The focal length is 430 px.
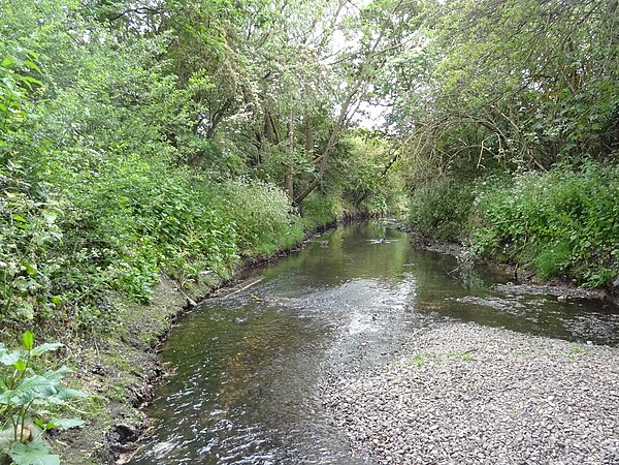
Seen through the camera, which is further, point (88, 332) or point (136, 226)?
point (136, 226)

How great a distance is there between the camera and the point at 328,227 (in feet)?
107

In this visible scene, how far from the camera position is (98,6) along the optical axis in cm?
1140

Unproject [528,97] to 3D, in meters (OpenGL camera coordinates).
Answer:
(7.10, 4.35, -13.36)

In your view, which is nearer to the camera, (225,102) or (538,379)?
(538,379)

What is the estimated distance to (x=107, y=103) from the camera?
10155 millimetres

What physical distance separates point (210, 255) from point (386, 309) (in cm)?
540

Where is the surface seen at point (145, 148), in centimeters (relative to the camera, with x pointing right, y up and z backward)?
(-390, 202, -1048)

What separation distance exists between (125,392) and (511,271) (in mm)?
11379

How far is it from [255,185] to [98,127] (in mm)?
8140

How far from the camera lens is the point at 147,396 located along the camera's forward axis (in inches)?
216

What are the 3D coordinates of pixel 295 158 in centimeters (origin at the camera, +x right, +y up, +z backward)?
(-65, 363, -2101)

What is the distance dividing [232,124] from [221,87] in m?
2.38

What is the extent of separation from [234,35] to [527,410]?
1409 centimetres

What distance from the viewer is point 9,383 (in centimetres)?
341

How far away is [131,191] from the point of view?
874cm

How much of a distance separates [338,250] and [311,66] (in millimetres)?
8106

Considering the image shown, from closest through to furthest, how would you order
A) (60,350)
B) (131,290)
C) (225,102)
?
(60,350) < (131,290) < (225,102)

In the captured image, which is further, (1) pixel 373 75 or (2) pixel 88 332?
(1) pixel 373 75

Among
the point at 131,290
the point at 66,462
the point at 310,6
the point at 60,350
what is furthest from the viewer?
the point at 310,6

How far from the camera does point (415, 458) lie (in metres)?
3.93

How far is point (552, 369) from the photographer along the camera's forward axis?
5.34m

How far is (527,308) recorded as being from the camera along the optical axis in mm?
8868
